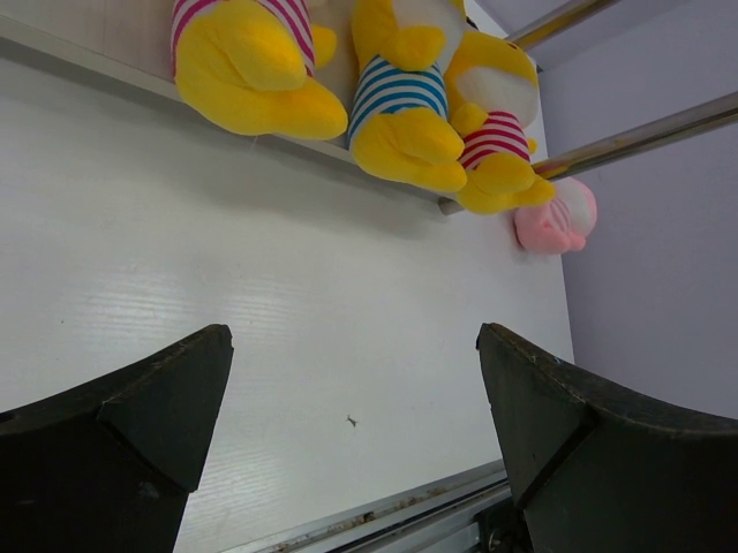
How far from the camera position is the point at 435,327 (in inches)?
19.69

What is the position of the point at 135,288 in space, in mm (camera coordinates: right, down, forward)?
(-149, 3, 282)

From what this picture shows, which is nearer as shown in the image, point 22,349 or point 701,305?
point 22,349

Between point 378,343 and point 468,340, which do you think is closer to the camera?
point 378,343

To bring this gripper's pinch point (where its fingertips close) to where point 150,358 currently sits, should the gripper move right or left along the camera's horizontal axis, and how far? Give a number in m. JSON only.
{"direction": "left", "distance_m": 0.049}

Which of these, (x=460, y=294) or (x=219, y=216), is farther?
(x=460, y=294)

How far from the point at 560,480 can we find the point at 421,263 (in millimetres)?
420

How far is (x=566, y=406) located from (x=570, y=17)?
19.65 inches

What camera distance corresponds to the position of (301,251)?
1.258ft

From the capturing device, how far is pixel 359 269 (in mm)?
430

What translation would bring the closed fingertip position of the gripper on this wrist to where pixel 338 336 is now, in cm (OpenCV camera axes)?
(-2.4, 3.1, 24.7)

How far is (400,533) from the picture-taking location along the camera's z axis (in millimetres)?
406

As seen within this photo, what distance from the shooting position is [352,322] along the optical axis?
0.41 meters

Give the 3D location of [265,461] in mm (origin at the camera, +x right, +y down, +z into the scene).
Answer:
(-77, 129, 326)

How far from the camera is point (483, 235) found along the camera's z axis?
617mm

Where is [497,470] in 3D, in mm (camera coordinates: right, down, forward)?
(150, 225, 538)

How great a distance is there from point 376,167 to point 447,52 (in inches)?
4.10

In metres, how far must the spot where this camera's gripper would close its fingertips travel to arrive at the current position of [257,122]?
0.15

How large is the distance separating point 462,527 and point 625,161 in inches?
26.64

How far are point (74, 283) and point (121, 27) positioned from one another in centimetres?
14.3

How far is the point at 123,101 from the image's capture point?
0.30 metres

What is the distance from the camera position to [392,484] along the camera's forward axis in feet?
1.35

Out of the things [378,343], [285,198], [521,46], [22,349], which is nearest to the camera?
[22,349]

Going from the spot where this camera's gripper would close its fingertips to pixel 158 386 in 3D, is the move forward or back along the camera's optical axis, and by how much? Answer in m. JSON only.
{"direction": "back", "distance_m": 0.050}

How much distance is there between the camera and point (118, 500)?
0.276ft

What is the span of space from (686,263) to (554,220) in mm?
257

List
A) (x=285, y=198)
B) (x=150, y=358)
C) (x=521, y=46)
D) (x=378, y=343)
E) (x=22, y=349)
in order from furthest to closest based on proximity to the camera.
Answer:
(x=521, y=46) → (x=378, y=343) → (x=285, y=198) → (x=22, y=349) → (x=150, y=358)
